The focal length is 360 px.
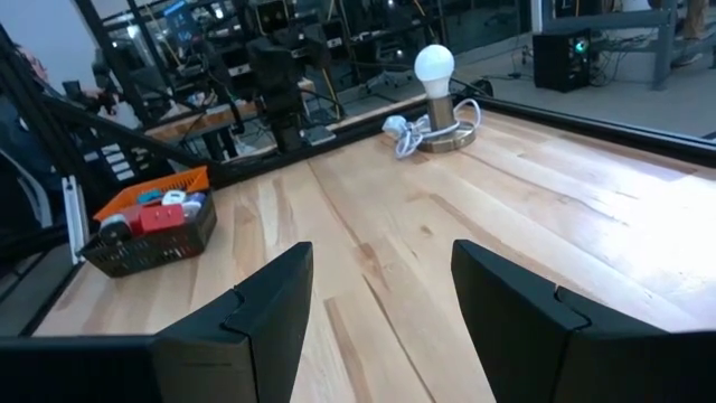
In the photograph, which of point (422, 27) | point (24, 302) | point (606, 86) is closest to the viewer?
point (24, 302)

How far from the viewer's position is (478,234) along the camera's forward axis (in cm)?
36.6

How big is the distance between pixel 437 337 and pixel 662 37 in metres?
3.487

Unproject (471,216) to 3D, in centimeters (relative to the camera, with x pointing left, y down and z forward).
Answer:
(-12.5, 1.9, 39.7)

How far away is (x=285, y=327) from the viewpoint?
7.9 centimetres

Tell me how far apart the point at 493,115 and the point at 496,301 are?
2.108 ft

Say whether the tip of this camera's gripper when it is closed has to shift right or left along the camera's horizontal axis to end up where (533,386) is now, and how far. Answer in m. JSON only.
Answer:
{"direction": "right", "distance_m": 0.023}

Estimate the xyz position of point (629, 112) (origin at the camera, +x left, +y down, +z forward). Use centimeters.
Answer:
(-185.0, -58.2, 244.9)

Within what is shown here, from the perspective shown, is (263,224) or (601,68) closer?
(263,224)

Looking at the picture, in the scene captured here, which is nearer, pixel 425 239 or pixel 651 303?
pixel 651 303

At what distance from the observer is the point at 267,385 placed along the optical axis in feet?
0.226

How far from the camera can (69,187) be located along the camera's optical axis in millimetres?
598

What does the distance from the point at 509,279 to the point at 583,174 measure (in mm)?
405

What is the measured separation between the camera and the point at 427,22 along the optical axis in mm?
4181

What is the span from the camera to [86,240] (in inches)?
22.54

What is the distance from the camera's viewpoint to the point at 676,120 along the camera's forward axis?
218.3cm

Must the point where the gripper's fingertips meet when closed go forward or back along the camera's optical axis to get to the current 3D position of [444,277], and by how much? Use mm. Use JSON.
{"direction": "forward", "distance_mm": 214}

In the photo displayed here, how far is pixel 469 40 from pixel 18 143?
4826 mm

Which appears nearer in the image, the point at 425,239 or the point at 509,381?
the point at 509,381

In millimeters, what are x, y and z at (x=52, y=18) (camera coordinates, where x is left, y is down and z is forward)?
(1536, -909, 1831)

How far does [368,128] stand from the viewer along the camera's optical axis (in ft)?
2.422

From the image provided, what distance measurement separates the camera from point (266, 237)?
18.53 inches

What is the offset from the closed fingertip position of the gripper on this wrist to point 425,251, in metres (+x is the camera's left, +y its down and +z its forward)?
(-0.058, 0.034, 0.254)

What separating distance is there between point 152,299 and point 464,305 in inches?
16.33

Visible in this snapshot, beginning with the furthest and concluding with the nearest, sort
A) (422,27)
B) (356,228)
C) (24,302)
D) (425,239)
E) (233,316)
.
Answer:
(422,27), (24,302), (356,228), (425,239), (233,316)

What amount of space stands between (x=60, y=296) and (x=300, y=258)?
0.545 m

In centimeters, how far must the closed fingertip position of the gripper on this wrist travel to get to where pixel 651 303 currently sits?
24.2
